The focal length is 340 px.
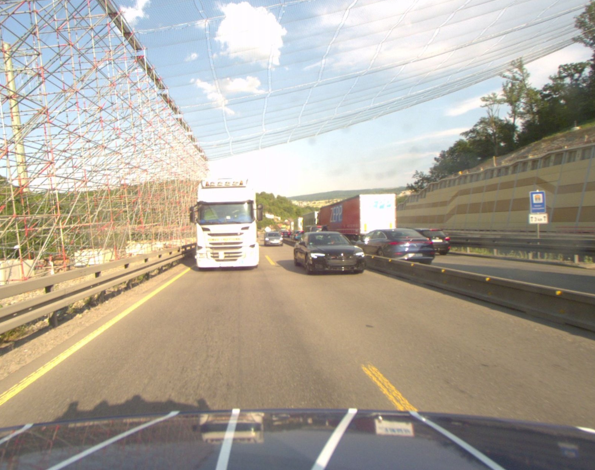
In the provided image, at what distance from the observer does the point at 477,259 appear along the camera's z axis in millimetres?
18043

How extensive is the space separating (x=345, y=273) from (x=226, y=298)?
18.7ft

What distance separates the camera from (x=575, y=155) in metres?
67.3

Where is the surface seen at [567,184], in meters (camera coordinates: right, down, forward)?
(43.67, -8.44, 66.99)

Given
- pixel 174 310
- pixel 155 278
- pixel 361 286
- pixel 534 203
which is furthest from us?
pixel 534 203

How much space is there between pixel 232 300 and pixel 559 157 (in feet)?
259

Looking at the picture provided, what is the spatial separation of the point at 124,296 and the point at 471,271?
38.1ft

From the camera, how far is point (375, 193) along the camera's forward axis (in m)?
26.4

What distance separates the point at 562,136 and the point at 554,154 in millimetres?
22035

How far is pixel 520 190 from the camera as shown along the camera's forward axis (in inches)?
3027

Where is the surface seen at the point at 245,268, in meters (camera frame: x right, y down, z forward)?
(-2.40, 1.49, 14.89)

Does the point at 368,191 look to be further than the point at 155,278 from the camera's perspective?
Yes

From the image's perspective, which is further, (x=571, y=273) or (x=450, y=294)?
(x=571, y=273)

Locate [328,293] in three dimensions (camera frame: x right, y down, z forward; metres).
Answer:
(0.66, 1.49, 9.00)

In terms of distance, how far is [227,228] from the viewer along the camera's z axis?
12762 millimetres

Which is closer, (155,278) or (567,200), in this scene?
(155,278)

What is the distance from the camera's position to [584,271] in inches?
526

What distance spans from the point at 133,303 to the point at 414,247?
965 cm

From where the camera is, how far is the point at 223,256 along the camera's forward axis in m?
12.7

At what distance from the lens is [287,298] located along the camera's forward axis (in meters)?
8.35

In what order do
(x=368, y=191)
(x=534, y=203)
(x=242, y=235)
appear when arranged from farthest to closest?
(x=368, y=191) > (x=534, y=203) > (x=242, y=235)

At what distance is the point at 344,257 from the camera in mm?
12577

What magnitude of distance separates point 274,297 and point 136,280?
3839mm
